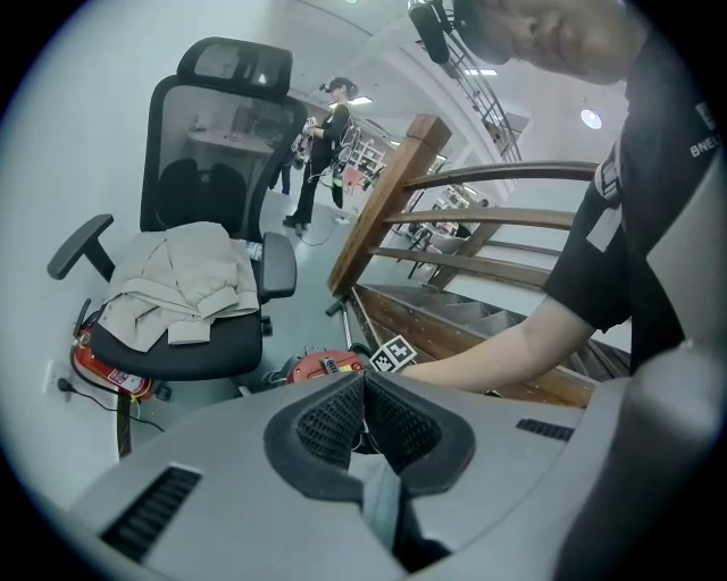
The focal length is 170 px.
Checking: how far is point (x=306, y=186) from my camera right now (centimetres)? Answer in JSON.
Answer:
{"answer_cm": 155.6}
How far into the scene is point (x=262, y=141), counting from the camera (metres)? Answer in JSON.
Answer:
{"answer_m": 0.395}
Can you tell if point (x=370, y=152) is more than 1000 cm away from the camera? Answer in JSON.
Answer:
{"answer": false}
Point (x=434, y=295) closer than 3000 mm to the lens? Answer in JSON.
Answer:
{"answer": true}
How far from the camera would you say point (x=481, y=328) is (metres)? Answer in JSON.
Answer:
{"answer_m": 0.750}
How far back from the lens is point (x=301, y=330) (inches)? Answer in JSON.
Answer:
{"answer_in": 40.4}
